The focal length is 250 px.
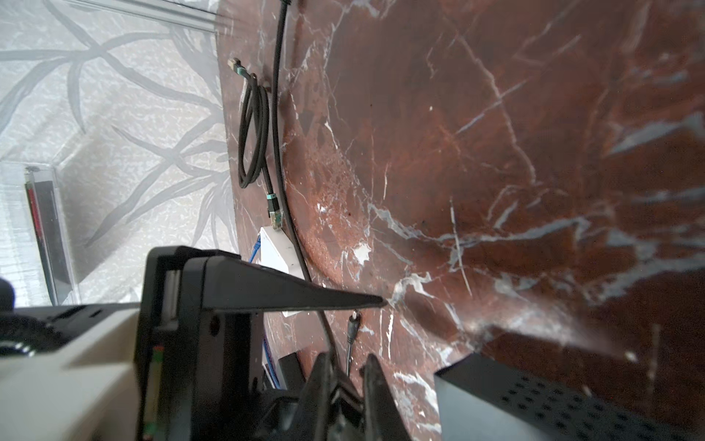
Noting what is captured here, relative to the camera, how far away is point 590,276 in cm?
7.8

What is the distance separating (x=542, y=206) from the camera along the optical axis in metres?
0.087

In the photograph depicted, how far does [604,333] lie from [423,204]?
7.8 centimetres

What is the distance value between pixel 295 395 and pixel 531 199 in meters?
0.141

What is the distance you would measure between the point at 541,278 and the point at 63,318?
0.211 metres

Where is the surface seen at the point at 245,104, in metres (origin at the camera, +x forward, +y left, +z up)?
(0.365, 0.144, 0.162)

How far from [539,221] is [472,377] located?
0.203ft

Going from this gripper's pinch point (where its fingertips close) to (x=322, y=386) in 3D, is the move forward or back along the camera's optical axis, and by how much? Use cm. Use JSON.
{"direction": "back", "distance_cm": 2.0}

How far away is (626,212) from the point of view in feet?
0.231

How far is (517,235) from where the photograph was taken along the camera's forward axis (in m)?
0.094

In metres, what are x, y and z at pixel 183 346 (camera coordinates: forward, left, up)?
(0.097, 0.062, -0.045)

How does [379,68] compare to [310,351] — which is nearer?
[379,68]

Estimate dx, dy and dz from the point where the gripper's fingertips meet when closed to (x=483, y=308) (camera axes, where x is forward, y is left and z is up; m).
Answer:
(0.015, -0.063, 0.015)

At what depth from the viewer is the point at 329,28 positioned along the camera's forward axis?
0.182 m

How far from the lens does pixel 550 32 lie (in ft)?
0.260

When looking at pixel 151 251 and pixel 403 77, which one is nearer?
pixel 151 251

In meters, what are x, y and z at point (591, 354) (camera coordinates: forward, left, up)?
(0.080, -0.080, -0.040)

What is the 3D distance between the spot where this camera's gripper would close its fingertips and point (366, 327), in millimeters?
100

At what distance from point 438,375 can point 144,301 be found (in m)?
0.125

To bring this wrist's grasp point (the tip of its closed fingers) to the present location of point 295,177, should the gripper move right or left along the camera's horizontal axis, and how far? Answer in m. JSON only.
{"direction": "left", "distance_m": 0.053}

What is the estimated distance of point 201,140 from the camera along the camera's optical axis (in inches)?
24.84

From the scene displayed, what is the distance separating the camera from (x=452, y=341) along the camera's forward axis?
0.410ft

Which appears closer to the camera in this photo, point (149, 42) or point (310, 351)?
point (310, 351)

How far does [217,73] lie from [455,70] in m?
0.703

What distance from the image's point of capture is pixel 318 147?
0.714 ft

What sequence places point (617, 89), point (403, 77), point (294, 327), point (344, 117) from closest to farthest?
point (617, 89) → point (403, 77) → point (344, 117) → point (294, 327)

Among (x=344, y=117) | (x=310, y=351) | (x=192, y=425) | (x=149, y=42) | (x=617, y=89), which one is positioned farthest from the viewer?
(x=149, y=42)
